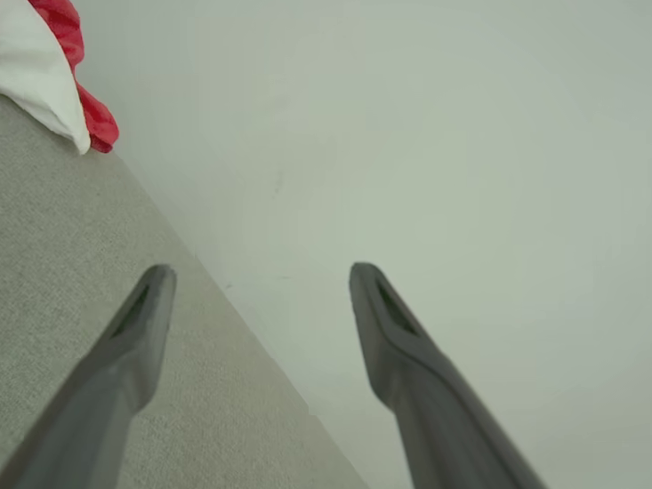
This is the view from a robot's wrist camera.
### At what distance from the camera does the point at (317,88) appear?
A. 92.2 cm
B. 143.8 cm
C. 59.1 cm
C

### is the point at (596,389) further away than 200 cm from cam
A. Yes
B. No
B

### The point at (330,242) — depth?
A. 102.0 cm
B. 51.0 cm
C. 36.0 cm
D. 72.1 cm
D

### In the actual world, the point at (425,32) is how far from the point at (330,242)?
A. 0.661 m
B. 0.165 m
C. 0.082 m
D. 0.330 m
D

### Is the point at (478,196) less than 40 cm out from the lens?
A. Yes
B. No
B

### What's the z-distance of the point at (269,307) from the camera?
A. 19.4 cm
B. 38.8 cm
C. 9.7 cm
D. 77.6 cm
D

